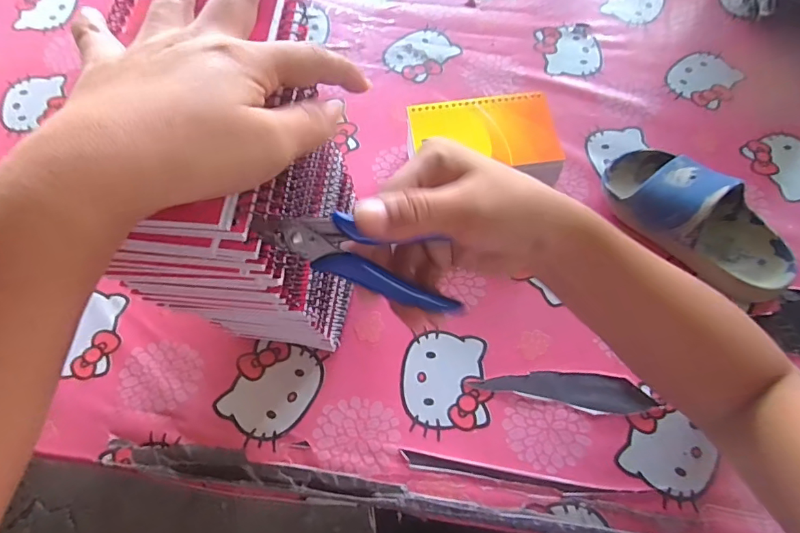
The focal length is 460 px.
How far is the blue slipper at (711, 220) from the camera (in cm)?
40.7
